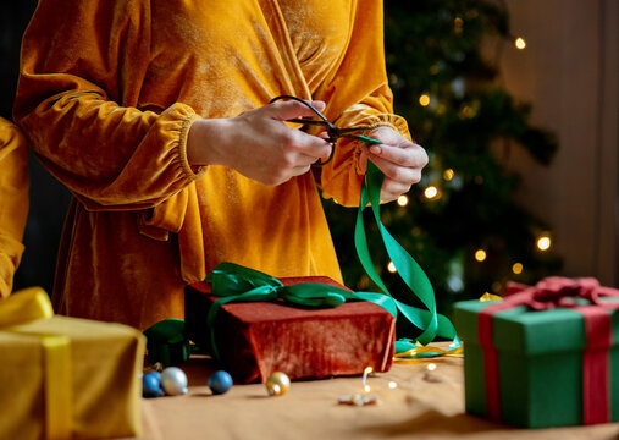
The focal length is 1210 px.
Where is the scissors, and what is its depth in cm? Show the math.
Location: (329, 127)
Opposite edges: (271, 99), (379, 143)
Size in pixels = sqrt((379 - 271)^2 + (143 - 99)^2) = 117 px
Actual size: about 13.6 cm
Depth = focal length * actual size / size in pixels = 1210 * 13.6 / 117 = 140.6 cm
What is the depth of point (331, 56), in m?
1.661
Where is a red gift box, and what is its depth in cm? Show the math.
Location: (292, 335)
Opposite edges: (187, 328), (392, 342)
Size in pixels = sqrt((392 - 187)^2 + (342 - 328)^2) = 205 px
Actual size: about 21.6 cm
Depth = focal length * actual size / size in pixels = 1210 * 21.6 / 205 = 127.5 cm
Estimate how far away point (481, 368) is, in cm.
117.6
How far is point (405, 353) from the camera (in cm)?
138.1
